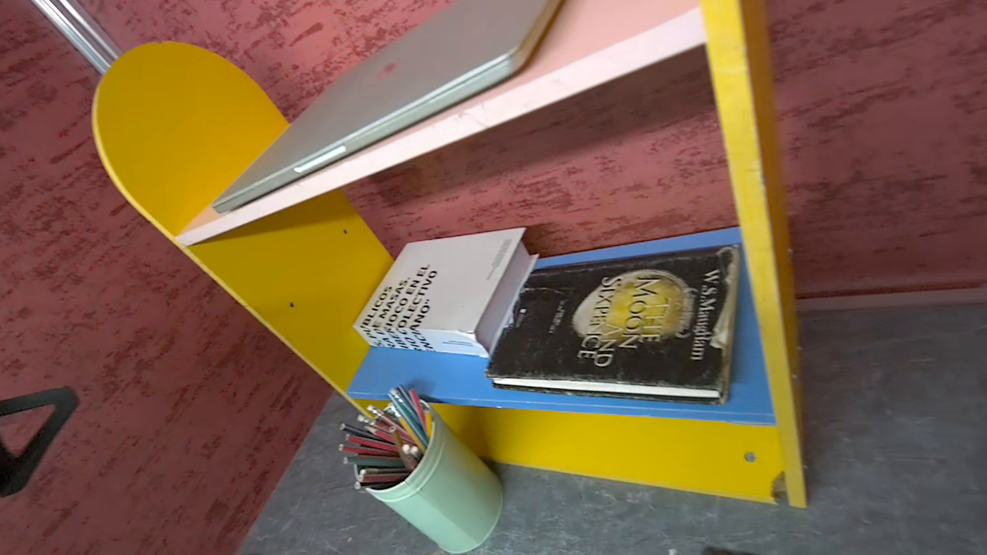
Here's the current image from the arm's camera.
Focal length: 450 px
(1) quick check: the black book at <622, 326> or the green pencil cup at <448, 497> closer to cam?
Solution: The black book
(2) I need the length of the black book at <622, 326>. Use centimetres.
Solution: Roughly 21.8 centimetres
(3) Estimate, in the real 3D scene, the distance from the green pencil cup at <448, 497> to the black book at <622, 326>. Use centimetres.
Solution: Roughly 24.5 centimetres
